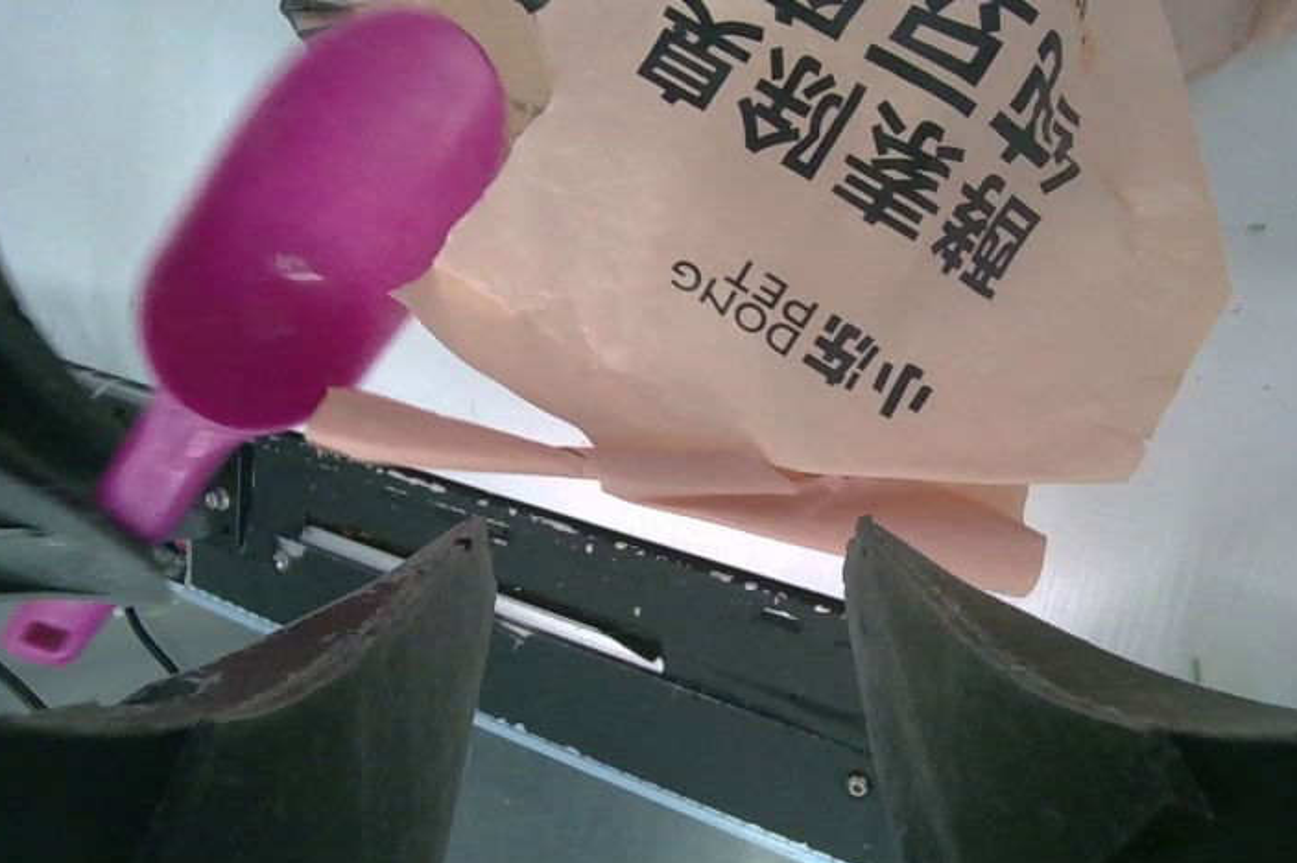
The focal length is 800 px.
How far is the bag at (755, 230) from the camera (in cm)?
18.5
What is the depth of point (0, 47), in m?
0.506
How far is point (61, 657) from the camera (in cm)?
24.3
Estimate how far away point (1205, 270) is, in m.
0.179
